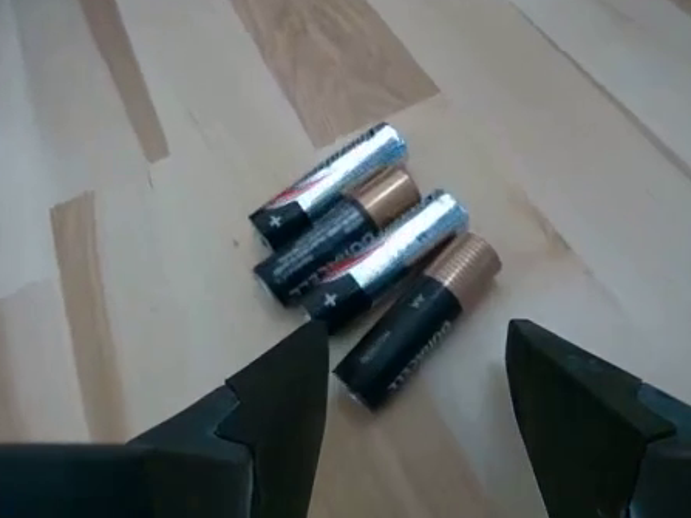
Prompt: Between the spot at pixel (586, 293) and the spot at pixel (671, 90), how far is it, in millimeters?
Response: 76 mm

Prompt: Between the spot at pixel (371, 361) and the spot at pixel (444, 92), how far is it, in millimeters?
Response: 97 mm

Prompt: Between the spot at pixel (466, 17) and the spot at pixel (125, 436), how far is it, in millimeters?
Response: 173 mm

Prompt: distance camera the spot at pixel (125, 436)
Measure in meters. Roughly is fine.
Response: 0.13 m

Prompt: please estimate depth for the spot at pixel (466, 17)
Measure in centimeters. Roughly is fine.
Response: 18 cm

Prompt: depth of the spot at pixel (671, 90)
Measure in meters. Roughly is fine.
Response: 0.15 m

